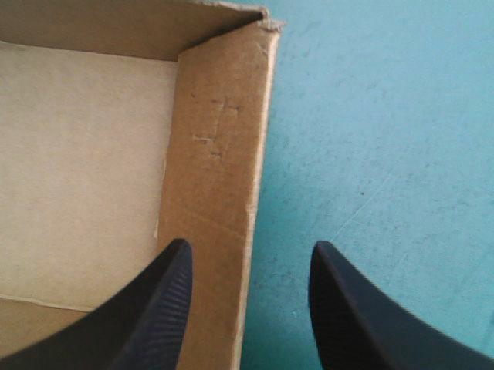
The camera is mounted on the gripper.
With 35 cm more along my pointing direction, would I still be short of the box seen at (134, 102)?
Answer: no
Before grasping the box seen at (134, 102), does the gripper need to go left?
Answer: yes
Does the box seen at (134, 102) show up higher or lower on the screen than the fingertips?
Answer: higher
